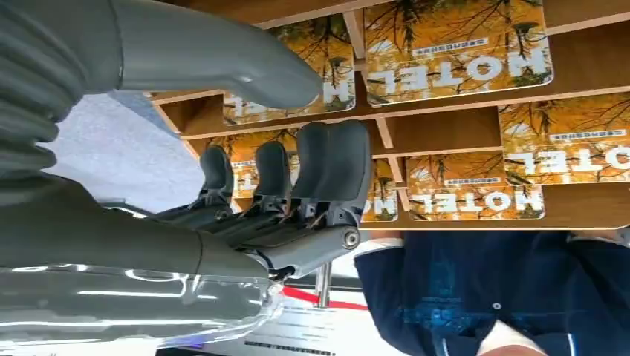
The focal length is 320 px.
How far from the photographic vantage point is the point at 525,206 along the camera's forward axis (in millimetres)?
155

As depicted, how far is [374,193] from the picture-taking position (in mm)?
173
